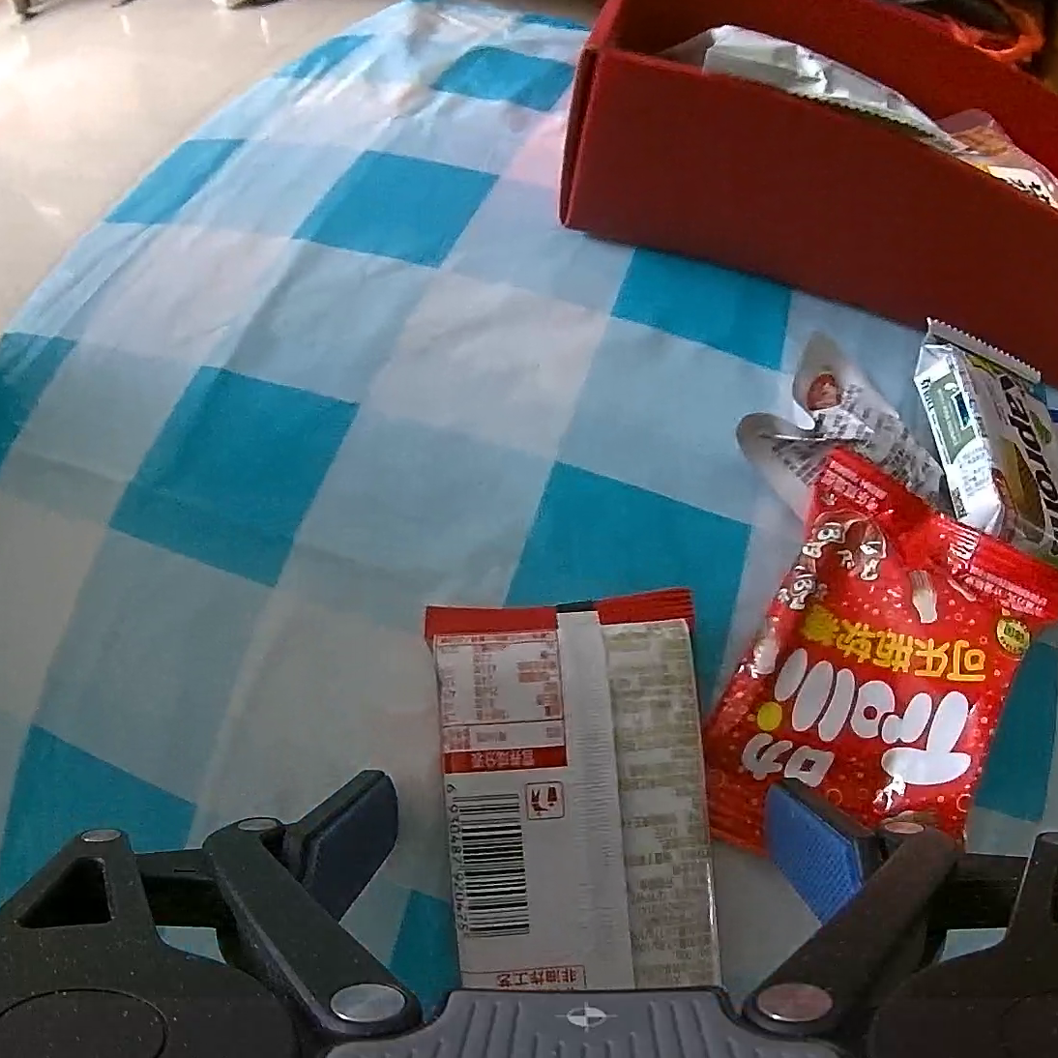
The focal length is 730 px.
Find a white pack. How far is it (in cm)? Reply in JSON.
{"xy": [578, 802], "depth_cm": 15.6}
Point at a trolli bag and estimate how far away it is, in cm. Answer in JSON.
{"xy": [868, 666], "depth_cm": 16.5}
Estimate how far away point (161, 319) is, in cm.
18.7
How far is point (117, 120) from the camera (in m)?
0.241
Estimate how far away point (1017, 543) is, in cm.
17.7
